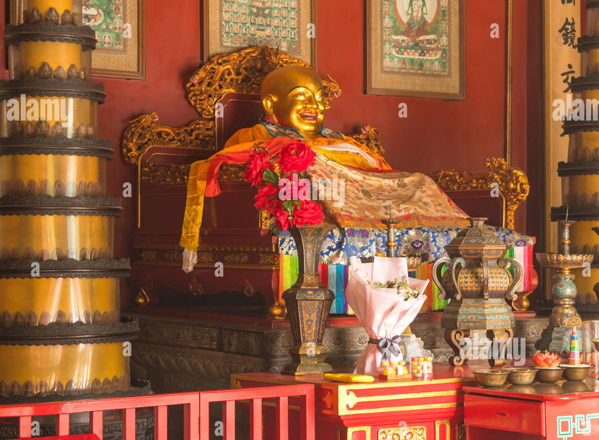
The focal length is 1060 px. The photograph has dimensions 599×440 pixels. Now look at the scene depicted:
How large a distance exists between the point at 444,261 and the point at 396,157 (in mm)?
2895

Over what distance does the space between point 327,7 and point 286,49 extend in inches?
16.9

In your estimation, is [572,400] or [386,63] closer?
[572,400]

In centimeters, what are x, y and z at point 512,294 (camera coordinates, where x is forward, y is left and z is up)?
(418, -84, -29)

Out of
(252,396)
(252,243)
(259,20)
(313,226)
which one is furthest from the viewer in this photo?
(259,20)

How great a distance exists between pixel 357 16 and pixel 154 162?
1818 millimetres

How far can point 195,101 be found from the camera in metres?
6.30

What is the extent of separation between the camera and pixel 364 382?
3567 millimetres

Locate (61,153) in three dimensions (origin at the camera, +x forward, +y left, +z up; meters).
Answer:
(4.03, 0.90, 0.25)

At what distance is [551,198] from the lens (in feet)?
24.2

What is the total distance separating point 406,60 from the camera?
23.4 ft

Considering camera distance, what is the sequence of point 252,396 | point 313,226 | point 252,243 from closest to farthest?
point 252,396 < point 313,226 < point 252,243

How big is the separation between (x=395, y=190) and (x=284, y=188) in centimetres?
155

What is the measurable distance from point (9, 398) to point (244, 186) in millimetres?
1627

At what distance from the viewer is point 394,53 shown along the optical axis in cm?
708

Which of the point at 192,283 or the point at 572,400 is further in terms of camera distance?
the point at 192,283

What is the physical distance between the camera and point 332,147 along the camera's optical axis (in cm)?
594

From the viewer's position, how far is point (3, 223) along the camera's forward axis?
4.04 m

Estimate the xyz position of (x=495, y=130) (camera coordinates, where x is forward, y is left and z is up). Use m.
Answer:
(7.48, -1.38, 0.63)

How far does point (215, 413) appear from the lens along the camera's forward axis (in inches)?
186

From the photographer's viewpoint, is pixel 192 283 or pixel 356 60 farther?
pixel 356 60

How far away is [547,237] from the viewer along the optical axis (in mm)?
7344

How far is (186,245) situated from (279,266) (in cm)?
80
